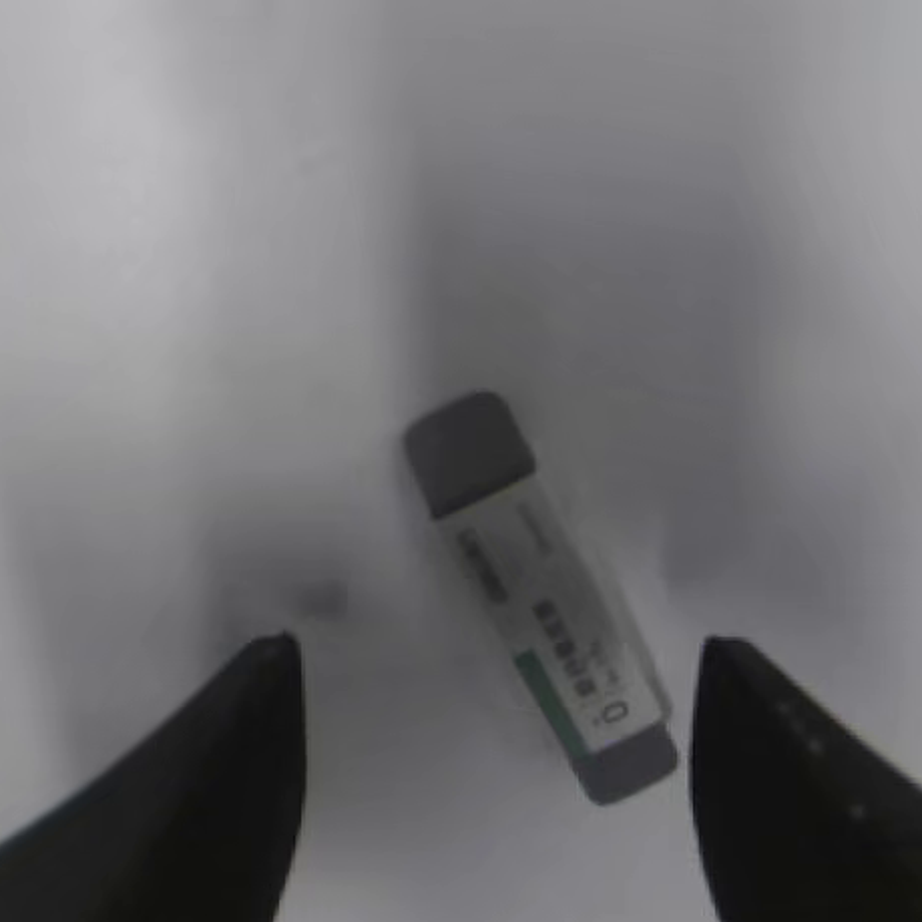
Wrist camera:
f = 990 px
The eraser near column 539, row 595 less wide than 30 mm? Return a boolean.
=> true
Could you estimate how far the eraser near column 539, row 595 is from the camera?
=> 13.7 cm
